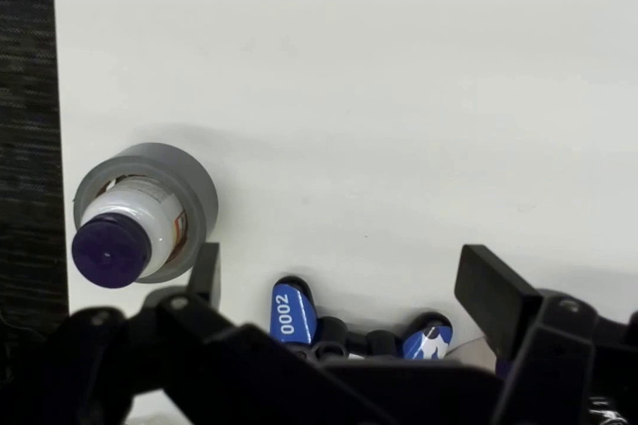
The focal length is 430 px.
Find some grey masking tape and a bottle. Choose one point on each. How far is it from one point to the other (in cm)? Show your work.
Grey masking tape: pixel (158, 161), depth ≈ 30.7 cm
Bottle: pixel (130, 234), depth ≈ 24.9 cm
Offset across the image ≈ 4.9 cm
Depth offset = 30.7 − 24.9 = 5.8 cm
Total distance = √(offset across the image² + depth offset²) = √(4.9² + 5.8²) = 7.6 cm
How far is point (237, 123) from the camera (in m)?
0.341
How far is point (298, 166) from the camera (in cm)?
34.7
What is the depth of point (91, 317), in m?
0.104
